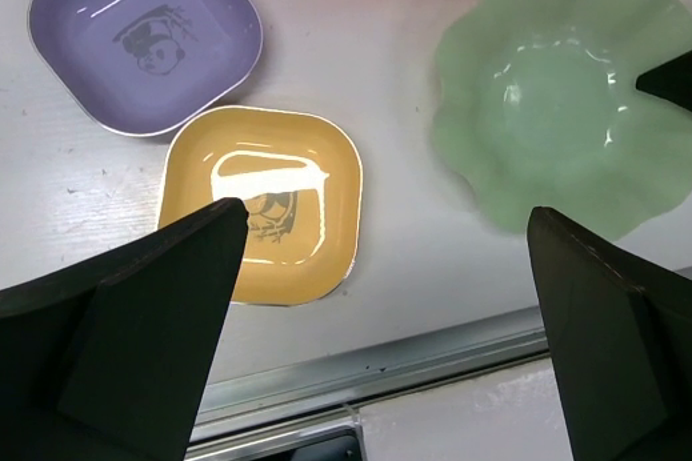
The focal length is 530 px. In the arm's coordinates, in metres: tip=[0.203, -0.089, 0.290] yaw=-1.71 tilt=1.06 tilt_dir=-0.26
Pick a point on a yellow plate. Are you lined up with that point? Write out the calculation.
Yellow plate: at (291, 163)
Spot straight below the gripper: (322, 231)
Gap right in the image ≈ -0.027 m
Gap up in the image ≈ 0.054 m
Image right, in the arm's axes = (cos(yaw), sin(yaw)) = (cos(-1.71), sin(-1.71)) = (-0.139, -0.990)
Image up, in the arm's axes = (-sin(yaw), cos(yaw)) = (0.990, -0.139)
Move = gap right × image right + gap up × image up = -0.027 × (-0.139, -0.990) + 0.054 × (0.990, -0.139) = (0.057, 0.019) m
Target = tip + move = (0.203, -0.089) + (0.057, 0.019) = (0.260, -0.070) m
Distance to move = √(0.057² + 0.019²) = 0.060 m
Lined up (within 0.02 m)? 0.060 ≥ 0.02, so no
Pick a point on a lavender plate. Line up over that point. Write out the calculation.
Lavender plate: at (143, 23)
Spot straight below the gripper: (322, 231)
Gap right in the image ≈ -0.147 m
Gap up in the image ≈ 0.159 m
Image right, in the arm's axes = (cos(yaw), sin(yaw)) = (cos(-1.71), sin(-1.71)) = (-0.139, -0.990)
Image up, in the arm's axes = (-sin(yaw), cos(yaw)) = (0.990, -0.139)
Move = gap right × image right + gap up × image up = -0.147 × (-0.139, -0.990) + 0.159 × (0.990, -0.139) = (0.178, 0.123) m
Target = tip + move = (0.203, -0.089) + (0.178, 0.123) = (0.381, 0.034) m
Distance to move = √(0.178² + 0.123²) = 0.216 m
Lined up to begin with (within 0.02 m)? 0.216 ≥ 0.02, so no
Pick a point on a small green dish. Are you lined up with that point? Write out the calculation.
Small green dish: at (546, 123)
Spot straight below the gripper: (322, 231)
Gap right in the image ≈ 0.196 m
Gap up in the image ≈ 0.099 m
Image right, in the arm's axes = (cos(yaw), sin(yaw)) = (cos(-1.71), sin(-1.71)) = (-0.139, -0.990)
Image up, in the arm's axes = (-sin(yaw), cos(yaw)) = (0.990, -0.139)
Move = gap right × image right + gap up × image up = 0.196 × (-0.139, -0.990) + 0.099 × (0.990, -0.139) = (0.071, -0.208) m
Target = tip + move = (0.203, -0.089) + (0.071, -0.208) = (0.274, -0.297) m
Distance to move = √(0.071² + (-0.208)²) = 0.220 m
Lined up (within 0.02 m)? 0.220 ≥ 0.02, so no
